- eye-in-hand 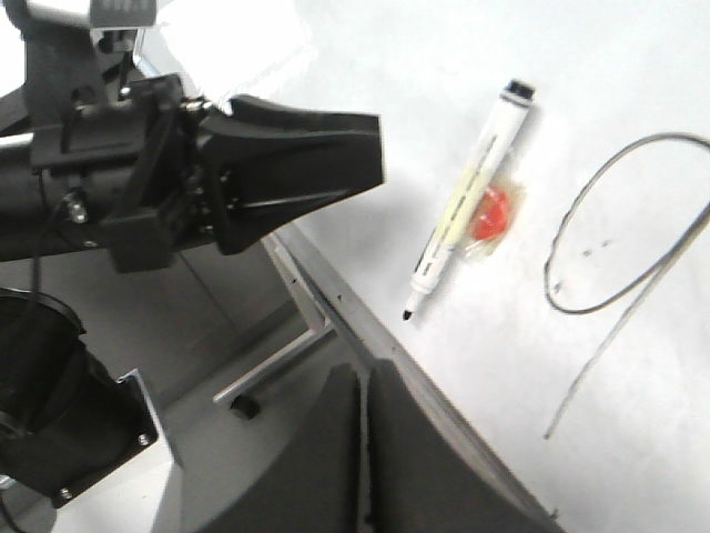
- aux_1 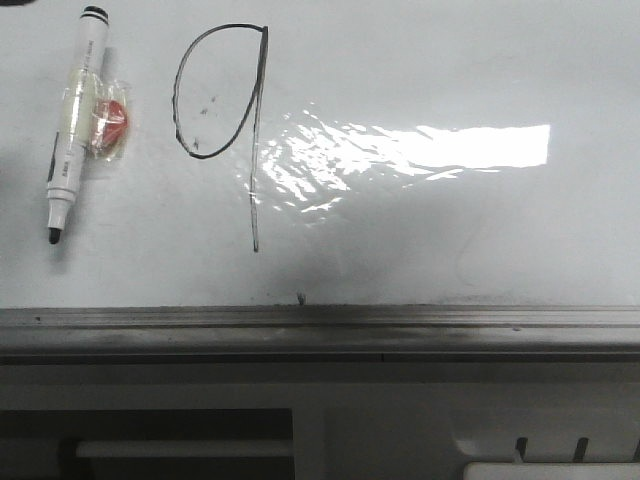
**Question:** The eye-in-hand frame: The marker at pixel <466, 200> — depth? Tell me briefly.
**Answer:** 28.4 cm from the camera.

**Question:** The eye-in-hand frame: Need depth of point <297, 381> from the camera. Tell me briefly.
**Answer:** About 143.8 cm from the camera.

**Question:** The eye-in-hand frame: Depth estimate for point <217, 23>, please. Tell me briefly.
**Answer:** Somewhere near 56.7 cm.

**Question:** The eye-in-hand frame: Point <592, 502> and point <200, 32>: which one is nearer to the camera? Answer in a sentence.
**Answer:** That would be point <592, 502>.

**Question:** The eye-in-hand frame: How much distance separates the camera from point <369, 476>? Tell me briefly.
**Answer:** 9.7 cm or so.

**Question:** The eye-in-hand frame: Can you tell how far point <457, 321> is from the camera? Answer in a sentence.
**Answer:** Its depth is about 31.2 cm.

